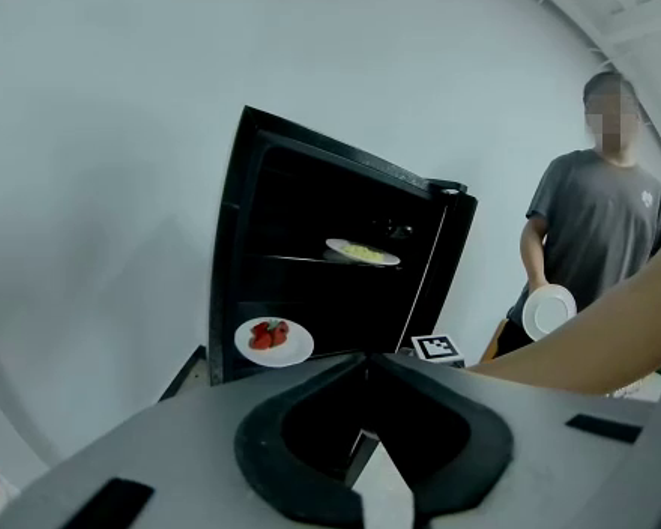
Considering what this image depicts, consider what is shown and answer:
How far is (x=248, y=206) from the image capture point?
0.252 m

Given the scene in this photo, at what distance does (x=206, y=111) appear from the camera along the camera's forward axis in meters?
0.701

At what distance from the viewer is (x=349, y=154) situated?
0.924 feet

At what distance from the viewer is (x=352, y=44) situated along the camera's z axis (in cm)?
74.1

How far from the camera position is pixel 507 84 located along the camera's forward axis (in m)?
0.773

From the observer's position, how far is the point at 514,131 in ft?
2.846

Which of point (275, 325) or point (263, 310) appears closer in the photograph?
point (275, 325)

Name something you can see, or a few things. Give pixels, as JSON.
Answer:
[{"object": "empty white plate", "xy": [550, 311]}]

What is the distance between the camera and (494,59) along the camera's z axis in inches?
28.47

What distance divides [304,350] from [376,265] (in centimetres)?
22.2

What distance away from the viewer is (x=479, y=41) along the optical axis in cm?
69.3

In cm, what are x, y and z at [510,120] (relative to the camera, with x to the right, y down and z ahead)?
(95.6, -77.4, 84.8)

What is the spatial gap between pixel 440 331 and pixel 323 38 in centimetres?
168.3

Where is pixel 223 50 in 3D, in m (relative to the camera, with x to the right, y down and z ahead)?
(-0.437, -0.775, 0.610)

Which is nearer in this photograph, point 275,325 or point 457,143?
point 275,325

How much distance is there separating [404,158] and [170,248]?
1.043m

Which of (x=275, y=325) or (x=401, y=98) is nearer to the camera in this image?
(x=275, y=325)

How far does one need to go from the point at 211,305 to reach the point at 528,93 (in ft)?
5.561
